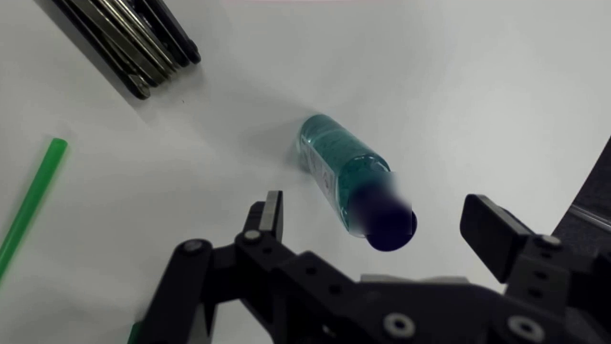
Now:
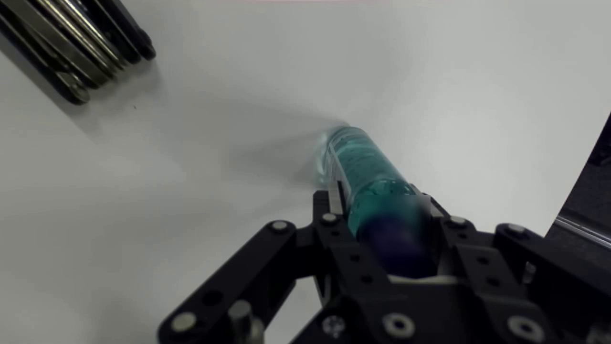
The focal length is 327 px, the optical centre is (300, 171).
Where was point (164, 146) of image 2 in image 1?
[206, 133]
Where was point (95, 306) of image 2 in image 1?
[150, 264]
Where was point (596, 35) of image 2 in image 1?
[608, 30]
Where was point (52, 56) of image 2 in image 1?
[126, 62]
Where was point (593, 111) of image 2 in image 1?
[608, 103]
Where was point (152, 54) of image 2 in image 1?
[198, 59]
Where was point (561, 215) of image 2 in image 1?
[592, 210]
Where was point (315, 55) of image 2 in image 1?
[331, 56]
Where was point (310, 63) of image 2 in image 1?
[326, 62]
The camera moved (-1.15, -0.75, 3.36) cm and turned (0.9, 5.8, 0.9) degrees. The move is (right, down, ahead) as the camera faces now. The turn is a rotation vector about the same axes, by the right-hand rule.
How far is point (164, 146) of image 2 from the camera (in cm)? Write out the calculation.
In image 1: (206, 133)
Lens distortion: small
With the camera's turn undone = (206, 133) rotated by (-0.9, -5.8, -0.9) degrees = (169, 139)
Parallax in y = 139 - 146 = -7 px, too small to triangulate
Depth ≈ 18.2 cm
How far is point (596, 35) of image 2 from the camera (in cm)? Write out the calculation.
In image 1: (608, 30)
Lens distortion: small
With the camera's turn undone = (608, 30) rotated by (-0.9, -5.8, -0.9) degrees = (547, 43)
Parallax in x = 547 - 596 = -49 px
Pixels from centre = 547 - 300 = 247 px
Depth = (focal length * move right - pixels from centre * move ahead) / parallax = (327 * (-1.15) - 247 * 3.36) / (-49) = (-376.05 - 829.92) / (-49) = -1205.97 / (-49) = 24.6 cm
